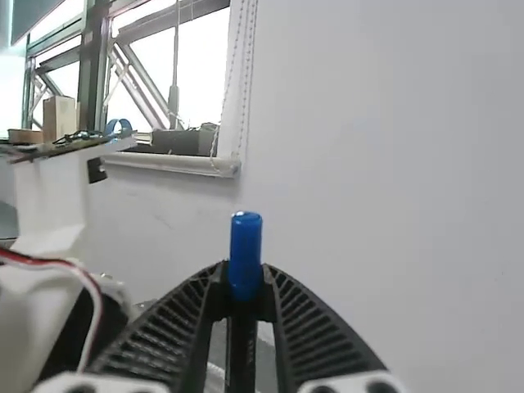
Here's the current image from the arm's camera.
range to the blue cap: 12.0 centimeters
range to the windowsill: 83.3 centimeters
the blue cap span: 2.9 centimeters
